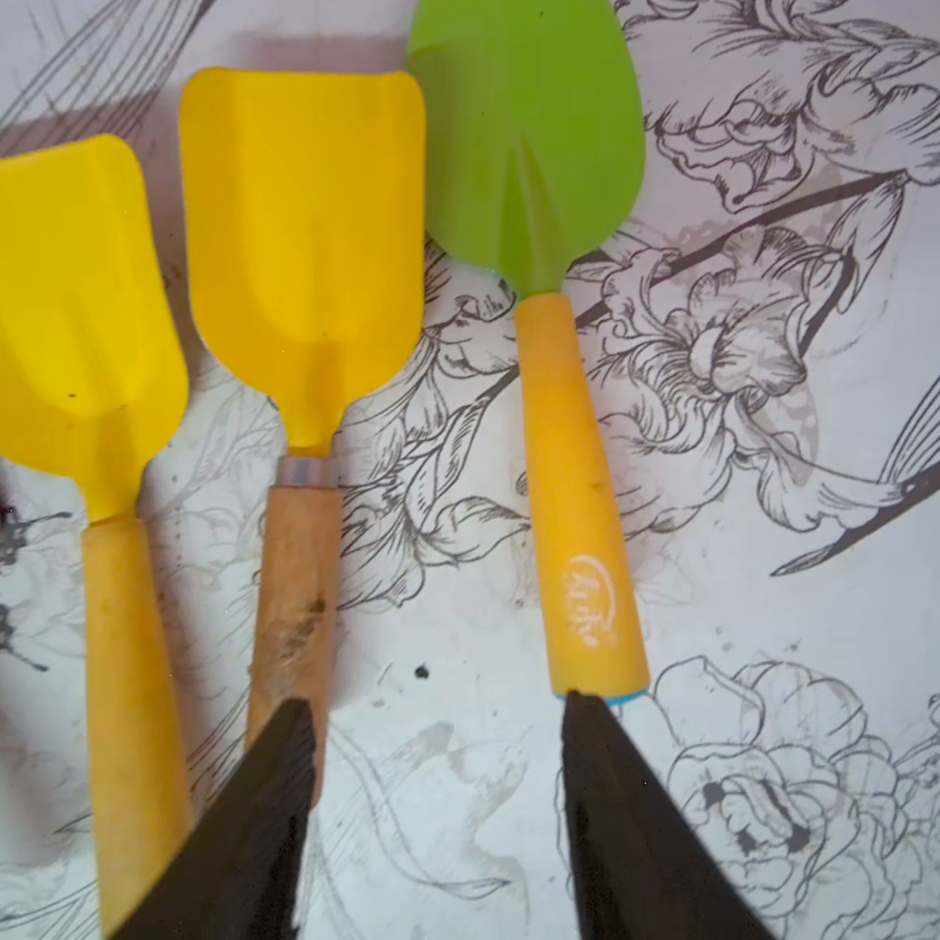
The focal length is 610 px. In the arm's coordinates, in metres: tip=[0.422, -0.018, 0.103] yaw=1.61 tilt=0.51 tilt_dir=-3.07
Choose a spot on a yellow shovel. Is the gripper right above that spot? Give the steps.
Yellow shovel: at (301, 233)
Spot straight below the gripper: (448, 579)
Error right in the picture ≈ -0.044 m
Error up in the picture ≈ 0.098 m
Picture right, in the arm's axes = (cos(yaw), sin(yaw)) = (cos(1.61), sin(1.61)) = (-0.039, 0.999)
Picture up, in the arm's axes = (-sin(yaw), cos(yaw)) = (-0.999, -0.039)
Move = error right * picture right + error up * picture up = -0.044 * (-0.039, 0.999) + 0.098 * (-0.999, -0.039) = (-0.096, -0.048) m
New position = tip + move = (0.422, -0.018) + (-0.096, -0.048) = (0.326, -0.066) m
Length of the move = sqrt((-0.096)^2 + (-0.048)^2) = 0.107 m
Lined up (within 0.02 m)? 0.107 >= 0.02, so no
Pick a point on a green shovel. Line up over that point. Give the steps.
Green shovel: at (526, 85)
Spot straight below the gripper: (448, 579)
Error right in the picture ≈ 0.022 m
Error up in the picture ≈ 0.138 m
Picture right, in the arm's axes = (cos(yaw), sin(yaw)) = (cos(1.61), sin(1.61)) = (-0.039, 0.999)
Picture up, in the arm's axes = (-sin(yaw), cos(yaw)) = (-0.999, -0.039)
Move = error right * picture right + error up * picture up = 0.022 * (-0.039, 0.999) + 0.138 * (-0.999, -0.039) = (-0.139, 0.017) m
New position = tip + move = (0.422, -0.018) + (-0.139, 0.017) = (0.283, -0.001) m
Length of the move = sqrt((-0.139)^2 + 0.017^2) = 0.140 m
Lined up to begin with (within 0.02 m)? 0.140 >= 0.02, so no
